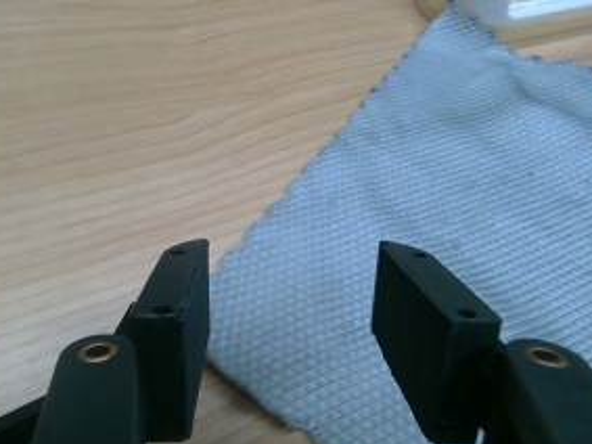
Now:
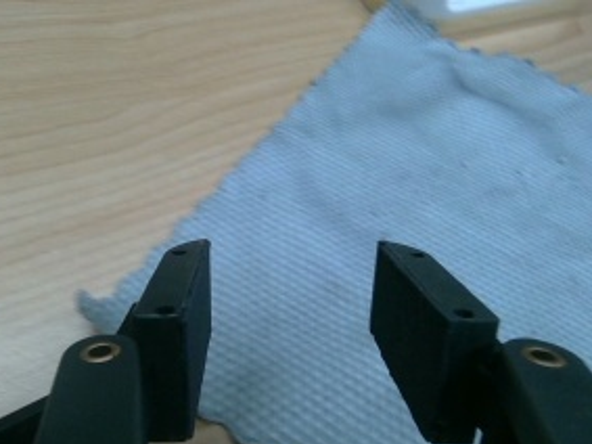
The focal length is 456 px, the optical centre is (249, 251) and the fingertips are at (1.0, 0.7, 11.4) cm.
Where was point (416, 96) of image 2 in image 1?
[478, 104]
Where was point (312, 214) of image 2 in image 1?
[382, 221]
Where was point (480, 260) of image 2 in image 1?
[553, 272]
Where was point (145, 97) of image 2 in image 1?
[210, 102]
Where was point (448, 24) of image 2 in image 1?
[507, 30]
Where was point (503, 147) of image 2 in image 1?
[570, 156]
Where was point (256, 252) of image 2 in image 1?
[328, 259]
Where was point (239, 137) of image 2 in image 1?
[304, 143]
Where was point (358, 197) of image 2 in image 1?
[426, 206]
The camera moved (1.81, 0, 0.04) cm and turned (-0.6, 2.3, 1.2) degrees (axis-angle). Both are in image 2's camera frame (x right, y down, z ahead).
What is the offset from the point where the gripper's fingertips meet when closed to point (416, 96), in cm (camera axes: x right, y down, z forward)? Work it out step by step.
In image 1: (478, 104)
Lens distortion: small
With the camera's turn undone = (478, 104) rotated by (0.6, -2.3, -1.2) degrees = (453, 97)
Parallax in x = 453 - 416 = 37 px
Pixels from centre = 453 - 249 = 204 px
Depth = (focal length * move right - pixels from centre * move ahead) / parallax = (456 * 1.81 - 204 * 0.04) / 37 = (825.36 - 8.16) / 37 = 817.2 / 37 = 22.1 cm
Right of the camera = (x - centre x) * depth / focal length = (416 - 249) * 22.1 / 456 = 8.1 cm
Down from the camera = (y - centre y) * depth / focal length = (96 - 251) * 22.1 / 456 = -7.5 cm
Offset = (right, down, depth) - fingertips = (8.1, -7.5, 22.1) - (1.0, 0.7, 11.4) = (7.1, -8.2, 10.7) cm
Between the fingers? no
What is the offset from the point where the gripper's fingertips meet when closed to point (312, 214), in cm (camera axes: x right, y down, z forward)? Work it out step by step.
In image 1: (382, 221)
Lens distortion: small
With the camera's turn undone = (382, 221) rotated by (0.6, -2.3, -1.2) degrees = (362, 214)
Parallax in x = 362 - 312 = 50 px
Pixels from centre = 362 - 249 = 113 px
Depth = (focal length * move right - pixels from centre * move ahead) / parallax = (456 * 1.81 - 113 * 0.04) / 50 = (825.36 - 4.52) / 50 = 820.84 / 50 = 16.4 cm
Right of the camera = (x - centre x) * depth / focal length = (312 - 249) * 16.4 / 456 = 2.3 cm
Down from the camera = (y - centre y) * depth / focal length = (214 - 251) * 16.4 / 456 = -1.3 cm
Offset = (right, down, depth) - fingertips = (2.3, -1.3, 16.4) - (1.0, 0.7, 11.4) = (1.3, -2.0, 5.0) cm
Between the fingers? no
